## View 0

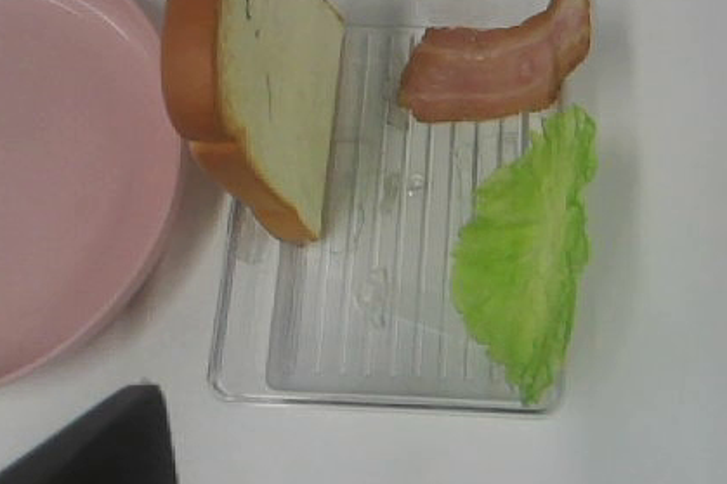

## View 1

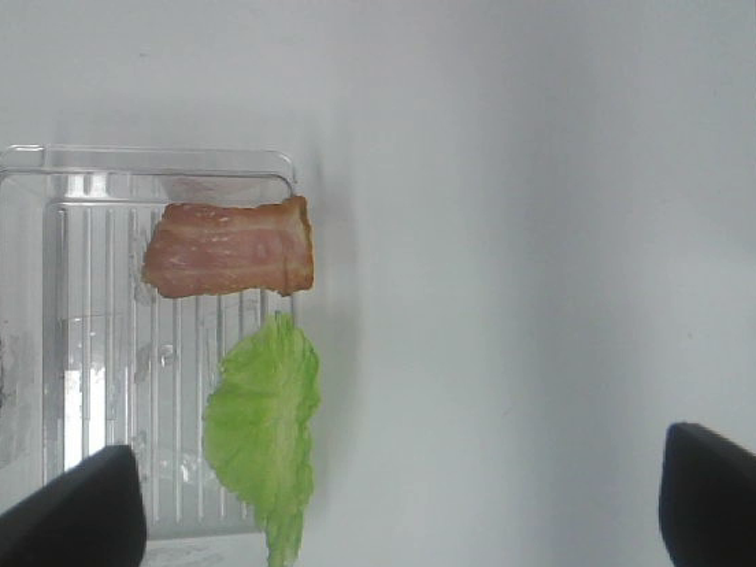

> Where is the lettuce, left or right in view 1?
left
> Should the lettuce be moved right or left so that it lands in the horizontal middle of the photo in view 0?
left
